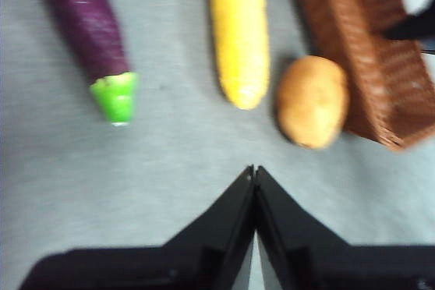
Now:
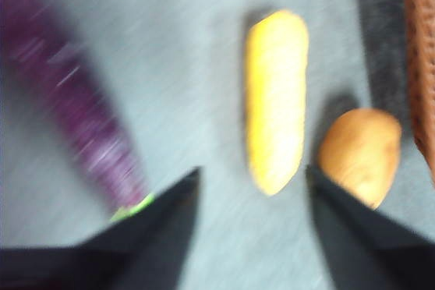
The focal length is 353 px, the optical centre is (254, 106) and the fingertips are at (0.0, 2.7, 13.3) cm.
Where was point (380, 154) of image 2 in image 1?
[330, 82]
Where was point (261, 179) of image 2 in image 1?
[235, 92]
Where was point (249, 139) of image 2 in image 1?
[219, 60]
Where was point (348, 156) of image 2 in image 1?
[304, 85]
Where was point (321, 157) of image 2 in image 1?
[279, 94]
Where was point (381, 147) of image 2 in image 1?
[330, 77]
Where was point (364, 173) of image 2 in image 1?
[319, 97]
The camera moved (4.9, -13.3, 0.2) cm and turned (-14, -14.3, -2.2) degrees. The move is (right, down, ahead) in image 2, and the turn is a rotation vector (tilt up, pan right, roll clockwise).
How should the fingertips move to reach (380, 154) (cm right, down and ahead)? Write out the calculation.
Match in image 1: (330, 82)
Lens distortion: small
With the camera's turn undone = (330, 82) rotated by (14, 14.3, 2.2) degrees = (440, -10)
Shift in y = -10 − 154 = -164 px
Pixels from centre = -10 − 106 = -116 px
Depth = (focal length × move down − pixels from centre × move ahead) / shift = (353 × (-13.3) − (-116) × 0.2) / (-164) = (-4694.9 − (-23.2)) / (-164) = -4671.7 / (-164) = 28.5 cm
Right of the camera = (x − centre x) × depth / focal length = (380 − 254) × 28.5 / 353 = 10.2 cm
Down from the camera = (y − centre y) × depth / focal length = (154 − 106) × 28.5 / 353 = 3.9 cm
Offset = (right, down, depth) − fingertips = (10.2, 3.9, 28.5) − (0.0, 2.7, 13.3) = (10.2, 1.2, 15.2) cm
Between the fingers? no
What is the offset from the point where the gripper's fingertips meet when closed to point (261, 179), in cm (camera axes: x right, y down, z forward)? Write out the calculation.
Match in image 1: (235, 92)
Lens distortion: small
With the camera's turn undone = (235, 92) rotated by (14, 14.3, 2.2) degrees = (328, 2)
Shift in y = 2 − 179 = -177 px
Pixels from centre = 2 − 106 = -104 px
Depth = (focal length × move down − pixels from centre × move ahead) / shift = (353 × (-13.3) − (-104) × 0.2) / (-177) = (-4694.9 − (-20.8)) / (-177) = -4674.1 / (-177) = 26.4 cm
Right of the camera = (x − centre x) × depth / focal length = (261 − 254) × 26.4 / 353 = 0.5 cm
Down from the camera = (y − centre y) × depth / focal length = (179 − 106) × 26.4 / 353 = 5.5 cm
Offset = (right, down, depth) − fingertips = (0.5, 5.5, 26.4) − (0.0, 2.7, 13.3) = (0.5, 2.8, 13.1) cm
Between the fingers? no
